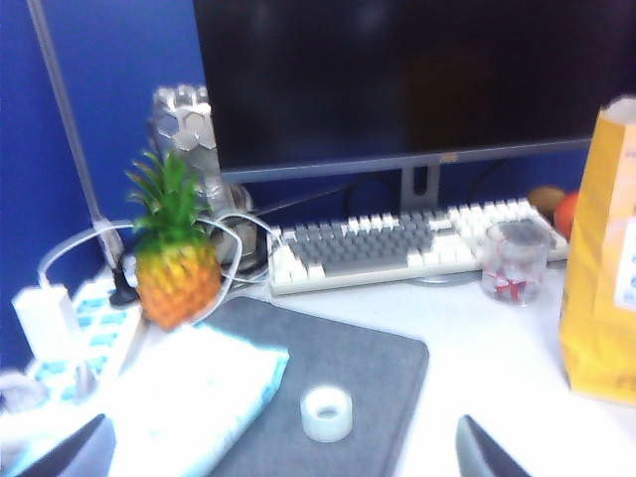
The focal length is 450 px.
The tape roll at (328, 413) appears at a camera distance of 40.1 cm.
The spot at pixel (487, 214) appears at a camera distance of 72.6 cm.
The spot at pixel (407, 290) appears at a camera distance of 62.9 cm.
The spot at pixel (497, 185) appears at a camera distance of 78.6 cm.
The spot at pixel (523, 411) appears at a camera distance of 42.9 cm.
The spot at pixel (285, 149) appears at a camera distance of 58.2 cm.
